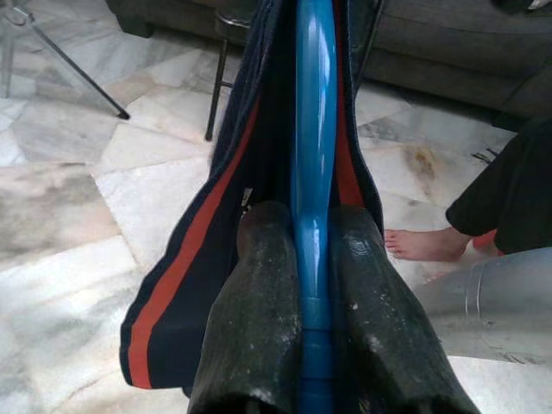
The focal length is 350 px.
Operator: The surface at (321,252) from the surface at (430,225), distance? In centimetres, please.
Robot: 105.6 centimetres
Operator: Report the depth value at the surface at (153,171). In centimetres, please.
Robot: 103.3 centimetres
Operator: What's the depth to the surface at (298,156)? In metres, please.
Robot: 0.080 metres
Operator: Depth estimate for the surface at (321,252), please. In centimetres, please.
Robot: 7.8 centimetres
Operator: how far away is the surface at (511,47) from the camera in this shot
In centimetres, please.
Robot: 105.6 centimetres
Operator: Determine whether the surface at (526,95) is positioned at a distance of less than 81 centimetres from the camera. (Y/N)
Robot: N
